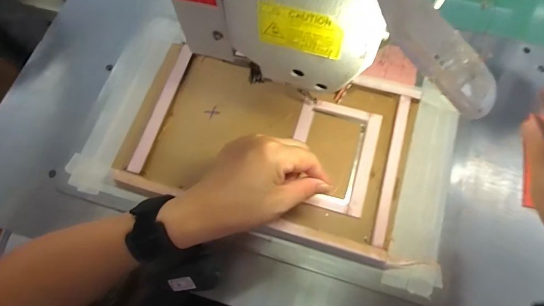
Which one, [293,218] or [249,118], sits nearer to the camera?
[293,218]

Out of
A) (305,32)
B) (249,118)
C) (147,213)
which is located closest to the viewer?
(305,32)

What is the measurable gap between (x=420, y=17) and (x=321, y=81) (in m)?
0.113

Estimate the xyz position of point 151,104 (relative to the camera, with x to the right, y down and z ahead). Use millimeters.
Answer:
(-146, -58, 444)

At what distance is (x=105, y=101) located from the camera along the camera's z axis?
444 millimetres

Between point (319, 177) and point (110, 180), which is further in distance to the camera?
point (110, 180)

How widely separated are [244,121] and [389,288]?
0.785 ft

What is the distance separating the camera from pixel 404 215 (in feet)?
1.267

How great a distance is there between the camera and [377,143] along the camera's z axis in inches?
16.42

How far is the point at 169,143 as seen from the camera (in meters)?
0.423

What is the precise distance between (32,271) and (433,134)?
41.9cm

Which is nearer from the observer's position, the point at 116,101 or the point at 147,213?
the point at 147,213

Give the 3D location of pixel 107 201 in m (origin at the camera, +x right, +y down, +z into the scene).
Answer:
(-0.181, 0.053, 0.403)

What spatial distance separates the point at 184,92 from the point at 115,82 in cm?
8.8

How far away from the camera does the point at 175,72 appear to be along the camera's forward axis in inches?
17.71

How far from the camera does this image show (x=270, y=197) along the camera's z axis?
0.309 m

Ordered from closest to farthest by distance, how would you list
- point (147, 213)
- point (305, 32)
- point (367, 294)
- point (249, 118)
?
point (305, 32)
point (147, 213)
point (249, 118)
point (367, 294)

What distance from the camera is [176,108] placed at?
436mm

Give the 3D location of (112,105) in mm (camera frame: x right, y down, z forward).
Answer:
(-192, -57, 441)

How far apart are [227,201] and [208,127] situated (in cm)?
15.8

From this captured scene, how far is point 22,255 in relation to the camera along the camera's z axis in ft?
0.999

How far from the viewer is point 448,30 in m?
0.207

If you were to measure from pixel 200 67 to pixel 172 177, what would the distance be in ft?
0.469
